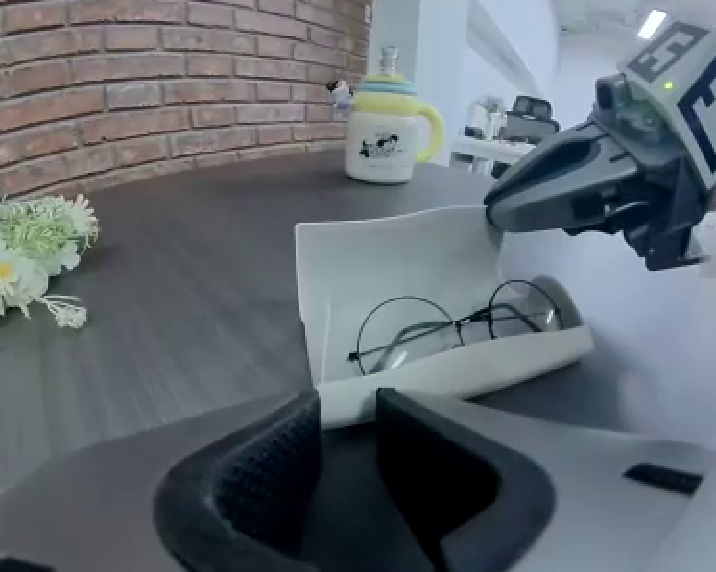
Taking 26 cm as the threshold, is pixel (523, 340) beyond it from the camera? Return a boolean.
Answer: false
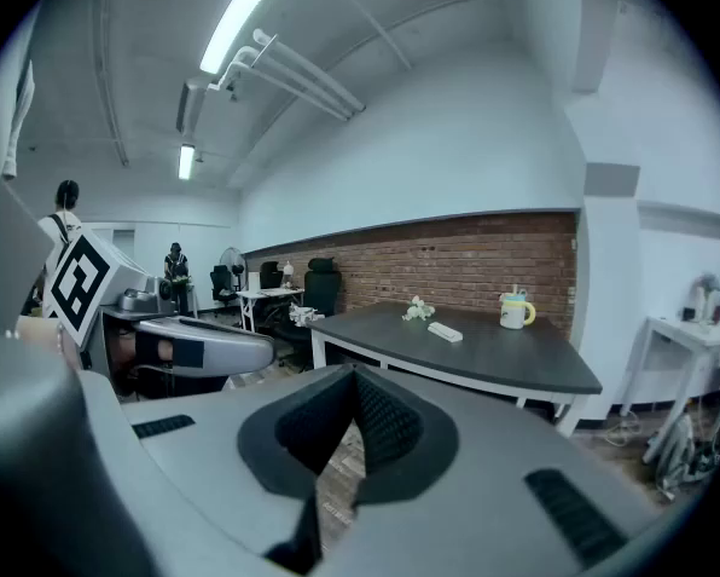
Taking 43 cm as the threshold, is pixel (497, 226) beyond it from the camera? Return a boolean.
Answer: true
